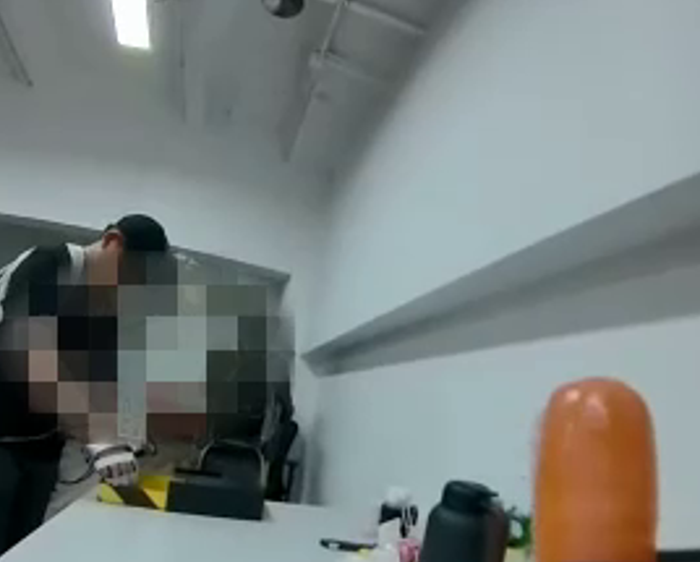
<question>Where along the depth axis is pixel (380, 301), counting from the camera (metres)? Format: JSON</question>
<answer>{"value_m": 1.59}</answer>
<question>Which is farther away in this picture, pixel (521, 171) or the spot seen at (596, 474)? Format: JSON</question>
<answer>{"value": "pixel (521, 171)"}</answer>
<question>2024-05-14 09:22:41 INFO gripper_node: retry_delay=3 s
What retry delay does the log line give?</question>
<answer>The retry delay is 3 s.</answer>
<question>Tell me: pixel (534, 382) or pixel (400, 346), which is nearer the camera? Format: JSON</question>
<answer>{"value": "pixel (534, 382)"}</answer>
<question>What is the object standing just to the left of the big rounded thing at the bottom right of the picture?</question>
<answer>It is a dark bottle with a lid.</answer>
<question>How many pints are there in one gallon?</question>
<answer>Eight pints</answer>
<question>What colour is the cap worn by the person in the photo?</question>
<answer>Black</answer>
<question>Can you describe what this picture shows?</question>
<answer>A person in dark clothes leans over a white table in a white-walled room, with a black and yellow object by their hand, a few items on the table and a rounded orange object close to the camera, while part of the image is pixelated.</answer>
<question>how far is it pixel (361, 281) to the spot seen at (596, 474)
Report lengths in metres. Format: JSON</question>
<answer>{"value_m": 1.79}</answer>
